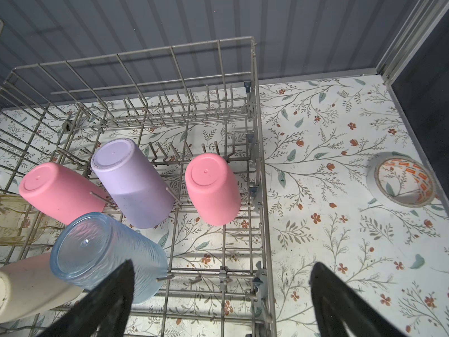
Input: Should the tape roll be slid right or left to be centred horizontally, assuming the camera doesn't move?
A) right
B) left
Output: B
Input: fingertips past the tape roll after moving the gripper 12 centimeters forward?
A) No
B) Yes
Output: A
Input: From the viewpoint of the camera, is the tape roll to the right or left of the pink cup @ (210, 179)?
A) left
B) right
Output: B
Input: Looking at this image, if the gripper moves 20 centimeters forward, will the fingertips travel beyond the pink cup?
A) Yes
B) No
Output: A
